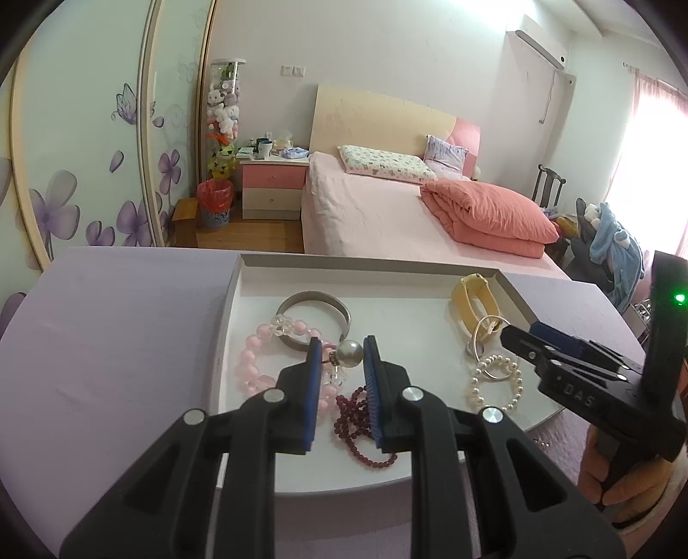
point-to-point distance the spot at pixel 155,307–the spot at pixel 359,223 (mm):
950
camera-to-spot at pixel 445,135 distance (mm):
1891
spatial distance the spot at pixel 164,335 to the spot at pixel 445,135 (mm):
2374
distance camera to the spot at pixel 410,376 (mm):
209
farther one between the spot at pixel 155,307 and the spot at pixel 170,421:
spot at pixel 155,307
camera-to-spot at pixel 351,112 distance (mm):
1690
